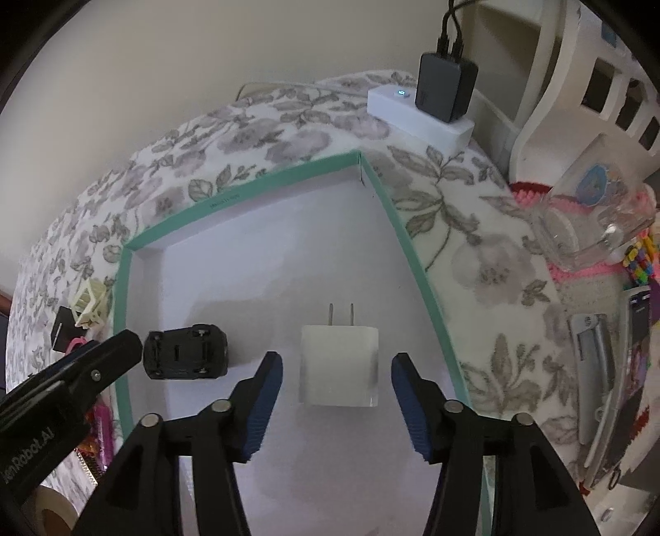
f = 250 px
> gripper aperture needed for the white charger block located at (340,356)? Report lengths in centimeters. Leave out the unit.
3.8
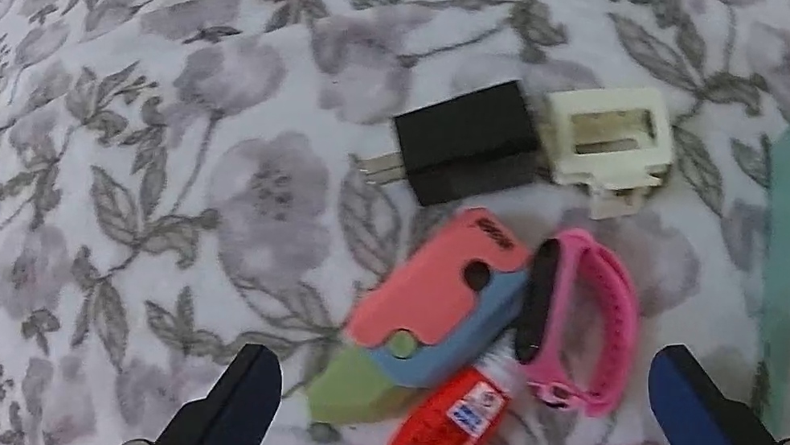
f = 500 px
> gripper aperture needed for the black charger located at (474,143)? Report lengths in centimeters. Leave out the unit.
4.0
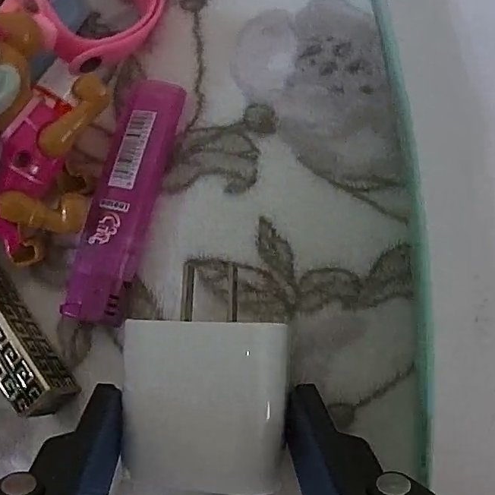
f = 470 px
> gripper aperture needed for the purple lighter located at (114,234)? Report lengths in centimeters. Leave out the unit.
1.8
